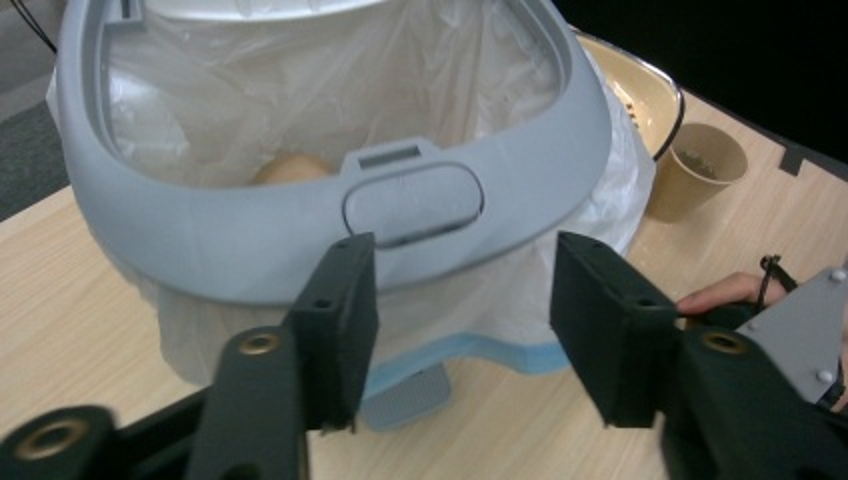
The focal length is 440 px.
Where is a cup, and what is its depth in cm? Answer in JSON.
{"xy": [699, 179], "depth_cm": 37.3}
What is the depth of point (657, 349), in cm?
7.2
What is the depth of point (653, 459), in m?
0.330
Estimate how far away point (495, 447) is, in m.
0.326
